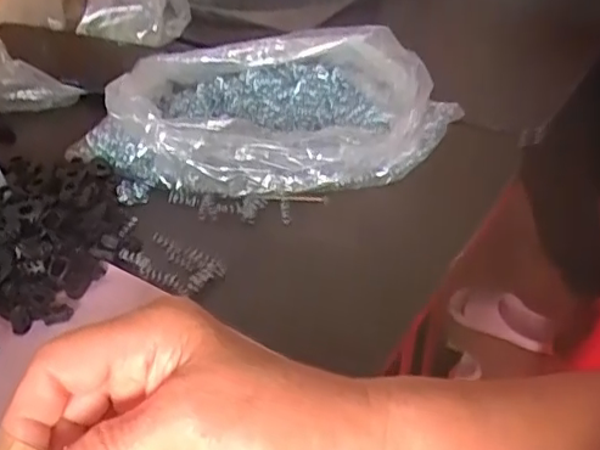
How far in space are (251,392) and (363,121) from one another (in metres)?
0.268

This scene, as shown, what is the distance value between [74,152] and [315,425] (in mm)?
312

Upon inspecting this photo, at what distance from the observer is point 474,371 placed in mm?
1248

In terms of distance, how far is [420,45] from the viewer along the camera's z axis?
24.15 inches

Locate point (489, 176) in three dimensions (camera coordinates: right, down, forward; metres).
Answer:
(0.147, -0.037, 0.536)

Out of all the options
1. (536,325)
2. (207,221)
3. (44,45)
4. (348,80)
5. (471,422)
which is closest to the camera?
(471,422)

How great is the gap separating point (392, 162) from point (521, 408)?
20.2cm

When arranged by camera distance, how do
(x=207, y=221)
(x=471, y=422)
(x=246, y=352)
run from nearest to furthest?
(x=246, y=352) < (x=471, y=422) < (x=207, y=221)

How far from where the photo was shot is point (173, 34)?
2.053ft

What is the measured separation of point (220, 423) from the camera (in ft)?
0.765

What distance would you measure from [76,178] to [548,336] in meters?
1.064

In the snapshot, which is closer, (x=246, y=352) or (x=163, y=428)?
(x=163, y=428)

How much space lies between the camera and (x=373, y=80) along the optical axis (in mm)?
484

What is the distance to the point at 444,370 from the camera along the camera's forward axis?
0.979 m

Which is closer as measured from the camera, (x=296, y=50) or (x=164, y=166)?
(x=164, y=166)

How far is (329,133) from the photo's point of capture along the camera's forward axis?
43.1 centimetres

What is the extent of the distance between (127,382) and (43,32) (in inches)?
17.76

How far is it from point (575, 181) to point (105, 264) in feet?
2.484

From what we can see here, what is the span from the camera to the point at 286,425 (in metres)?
0.242

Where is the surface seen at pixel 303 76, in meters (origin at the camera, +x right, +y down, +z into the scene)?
(0.003, -0.111, 0.511)

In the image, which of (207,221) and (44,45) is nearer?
(207,221)

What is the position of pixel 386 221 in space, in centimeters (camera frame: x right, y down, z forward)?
(6.6, -0.2, 52.5)

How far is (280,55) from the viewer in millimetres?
499
